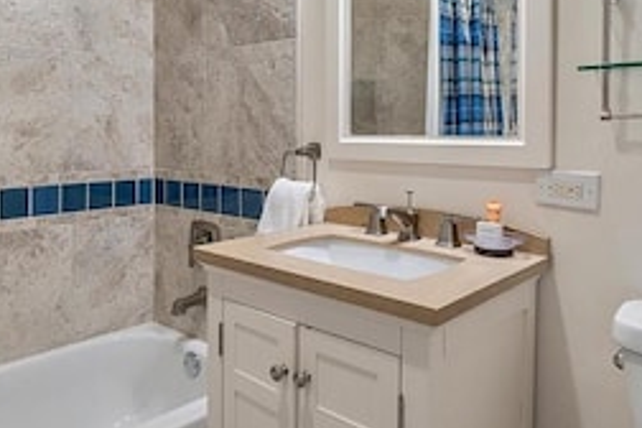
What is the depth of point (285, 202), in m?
1.682
